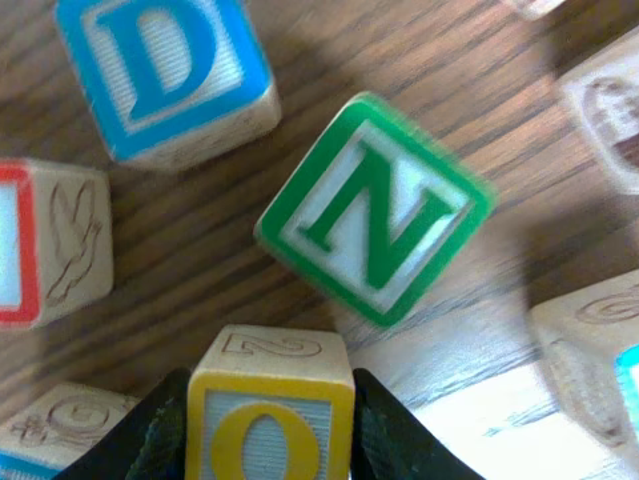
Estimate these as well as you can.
Input: Where does the green-lettered cube at (378, 208) lie vertically with respect to the gripper's line of approach, according to the wrist camera? Spell it out.
Output: two inches up
Input: How far does the camera sit from the green-lettered cube at (378, 208)? Spell it out.
Output: three inches
Input: how far to the yellow cube at (272, 379) from the fingertips
Spell it out.
Output: one inch
Input: Should the TCP slide left or right to align with the green-lettered cube at (378, 208)?
Output: right
